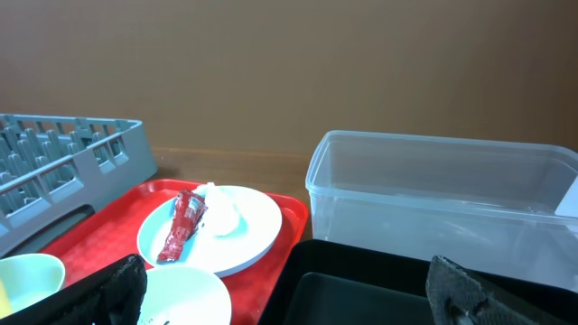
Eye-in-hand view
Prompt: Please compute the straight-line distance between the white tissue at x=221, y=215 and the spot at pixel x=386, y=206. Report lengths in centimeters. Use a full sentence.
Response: The direct distance between the white tissue at x=221, y=215 and the spot at pixel x=386, y=206 works out to 23.2 cm.

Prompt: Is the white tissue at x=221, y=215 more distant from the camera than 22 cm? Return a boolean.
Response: True

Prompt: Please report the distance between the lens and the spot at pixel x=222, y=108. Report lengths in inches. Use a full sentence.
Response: The estimated depth of the spot at pixel x=222, y=108 from the camera is 24.9 in.

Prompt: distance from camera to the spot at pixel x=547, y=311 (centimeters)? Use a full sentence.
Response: The camera sees the spot at pixel x=547, y=311 at a depth of 26.0 cm.

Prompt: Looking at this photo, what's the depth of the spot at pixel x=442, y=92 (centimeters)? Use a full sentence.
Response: The depth of the spot at pixel x=442, y=92 is 53.9 cm.

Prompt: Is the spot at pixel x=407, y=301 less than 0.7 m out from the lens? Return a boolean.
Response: True

